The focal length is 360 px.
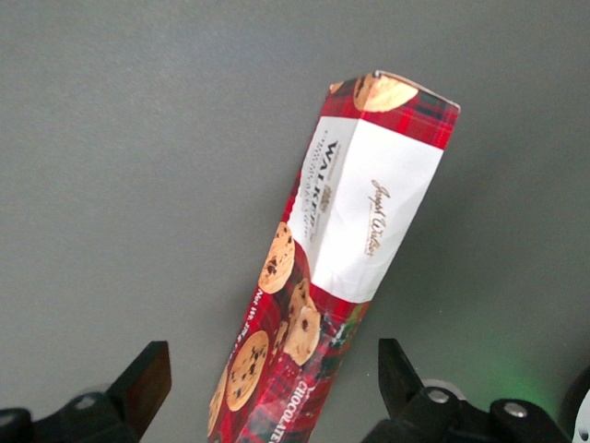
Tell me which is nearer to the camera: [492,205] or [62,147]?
[62,147]

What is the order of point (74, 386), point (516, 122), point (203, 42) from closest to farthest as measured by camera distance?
point (203, 42) < point (516, 122) < point (74, 386)

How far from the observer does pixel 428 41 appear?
0.212 metres

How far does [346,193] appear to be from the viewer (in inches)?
5.73

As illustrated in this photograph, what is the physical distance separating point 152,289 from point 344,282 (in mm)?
147

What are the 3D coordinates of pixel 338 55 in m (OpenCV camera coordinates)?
(0.024, -0.100, 0.210)

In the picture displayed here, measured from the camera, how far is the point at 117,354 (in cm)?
24.8

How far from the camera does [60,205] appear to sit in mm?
218

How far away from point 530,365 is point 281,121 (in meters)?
0.269

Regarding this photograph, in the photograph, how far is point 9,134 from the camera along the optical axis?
0.205 metres

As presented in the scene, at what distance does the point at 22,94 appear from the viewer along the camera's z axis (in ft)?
0.658

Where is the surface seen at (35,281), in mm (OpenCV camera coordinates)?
(-169, 35, 229)

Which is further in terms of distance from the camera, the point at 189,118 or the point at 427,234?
the point at 427,234

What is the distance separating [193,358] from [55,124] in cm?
17.3

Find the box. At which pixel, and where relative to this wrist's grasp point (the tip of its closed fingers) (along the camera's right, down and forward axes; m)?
[314,304], offset (0.019, -0.019, -0.009)

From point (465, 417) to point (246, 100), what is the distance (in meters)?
0.187

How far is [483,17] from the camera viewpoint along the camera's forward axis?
211 mm

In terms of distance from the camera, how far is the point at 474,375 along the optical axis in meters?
0.279
